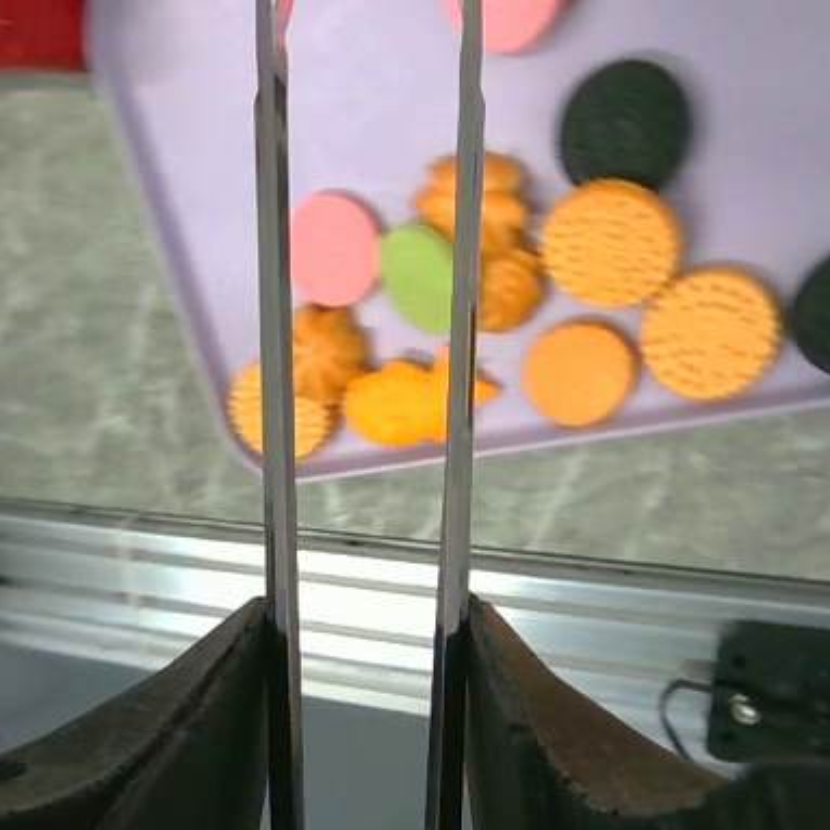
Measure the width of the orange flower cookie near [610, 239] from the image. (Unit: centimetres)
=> Best guess: 4.7 cm.
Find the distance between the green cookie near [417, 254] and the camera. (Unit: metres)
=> It's roughly 0.320 m from the lens.
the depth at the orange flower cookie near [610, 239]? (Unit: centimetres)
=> Maybe 29.9 cm.
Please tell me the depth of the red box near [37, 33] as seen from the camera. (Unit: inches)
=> Estimated at 12.3 in.
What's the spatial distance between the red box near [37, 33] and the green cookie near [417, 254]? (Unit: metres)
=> ~0.163 m
